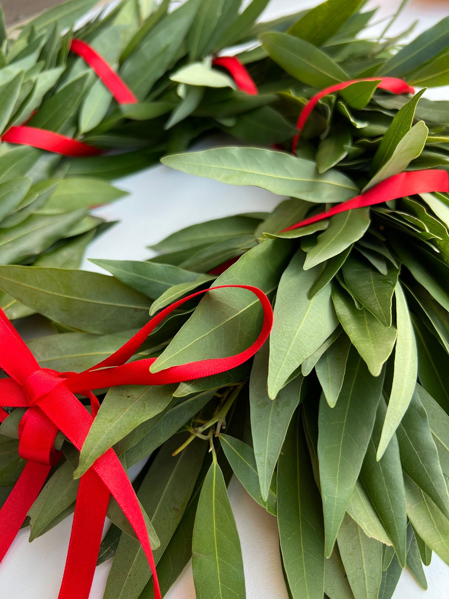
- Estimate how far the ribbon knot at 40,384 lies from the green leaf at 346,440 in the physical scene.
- Best guess: 11.6 centimeters.
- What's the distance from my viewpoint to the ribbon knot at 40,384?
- 26.2 centimeters.
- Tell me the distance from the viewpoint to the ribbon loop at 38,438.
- Maybe 26.1 centimeters.
